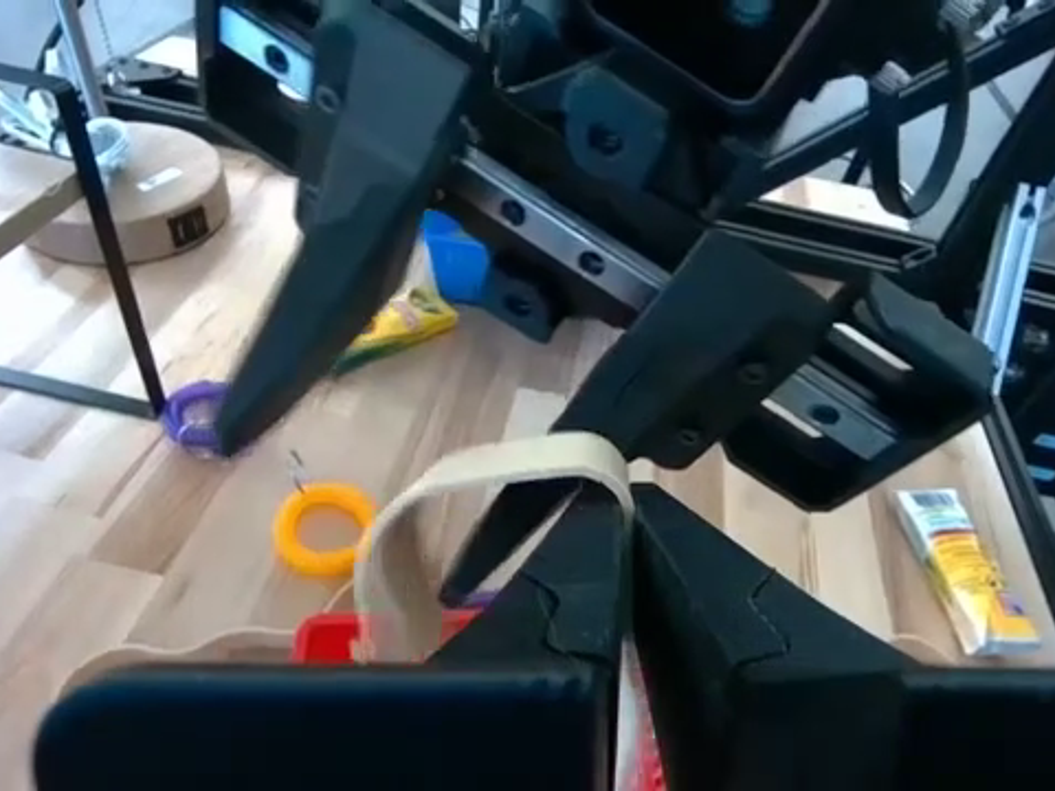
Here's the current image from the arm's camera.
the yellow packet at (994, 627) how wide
~3.2 cm
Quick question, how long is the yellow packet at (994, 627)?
~9.4 cm
